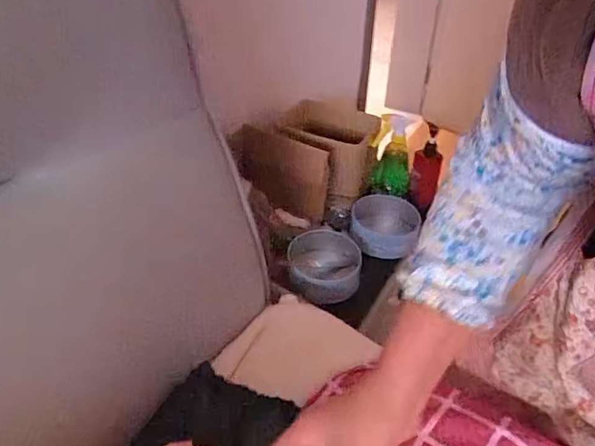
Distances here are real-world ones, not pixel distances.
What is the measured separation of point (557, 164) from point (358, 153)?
685mm

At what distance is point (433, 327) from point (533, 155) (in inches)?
6.12

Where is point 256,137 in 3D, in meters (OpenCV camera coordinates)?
(-0.083, -0.166, 0.920)

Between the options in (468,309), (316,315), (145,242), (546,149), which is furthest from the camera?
(316,315)

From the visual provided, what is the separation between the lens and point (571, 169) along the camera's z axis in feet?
1.064

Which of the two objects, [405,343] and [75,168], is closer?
[405,343]

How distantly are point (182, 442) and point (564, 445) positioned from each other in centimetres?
44.7

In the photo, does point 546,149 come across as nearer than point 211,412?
Yes

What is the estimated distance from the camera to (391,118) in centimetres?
102.5

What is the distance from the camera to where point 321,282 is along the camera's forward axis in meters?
0.851

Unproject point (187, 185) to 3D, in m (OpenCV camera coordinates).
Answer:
(-0.143, -0.048, 0.609)

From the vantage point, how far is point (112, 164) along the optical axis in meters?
0.546

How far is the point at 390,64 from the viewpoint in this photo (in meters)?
2.512

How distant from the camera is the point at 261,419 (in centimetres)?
53.7

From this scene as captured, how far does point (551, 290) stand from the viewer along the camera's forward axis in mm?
521

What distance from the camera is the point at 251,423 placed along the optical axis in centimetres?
53.4

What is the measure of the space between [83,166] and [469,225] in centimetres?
41.4

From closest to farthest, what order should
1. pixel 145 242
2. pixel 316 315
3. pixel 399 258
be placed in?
1. pixel 145 242
2. pixel 316 315
3. pixel 399 258

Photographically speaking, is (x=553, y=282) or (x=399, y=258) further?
(x=399, y=258)

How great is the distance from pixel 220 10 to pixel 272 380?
0.734 m

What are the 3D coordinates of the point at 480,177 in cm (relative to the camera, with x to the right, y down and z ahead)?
(14.1, -3.6, 38.5)

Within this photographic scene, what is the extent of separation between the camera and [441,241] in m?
0.408

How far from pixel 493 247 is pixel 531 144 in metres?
0.103
